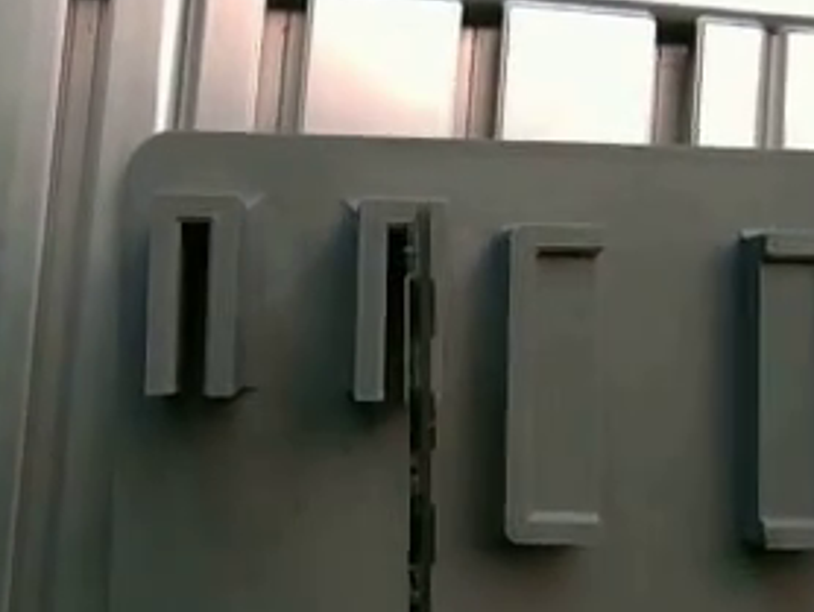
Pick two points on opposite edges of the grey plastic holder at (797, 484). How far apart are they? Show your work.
Actual span ≈ 5.8 cm
Edges: (799, 232), (799, 549)
Span in the image = 549 - 232 = 317 px
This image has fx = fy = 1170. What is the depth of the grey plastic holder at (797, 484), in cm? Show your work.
Distance from the camera = focal length × actual span / span in the image = 1170 × 5.8 / 317 = 21.4 cm
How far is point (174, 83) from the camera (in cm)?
23.0
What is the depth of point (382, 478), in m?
0.221
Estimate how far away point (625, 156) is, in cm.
22.5
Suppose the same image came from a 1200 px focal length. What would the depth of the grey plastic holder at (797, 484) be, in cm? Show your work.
Distance from the camera = focal length × actual span / span in the image = 1200 × 5.8 / 317 = 22.0 cm
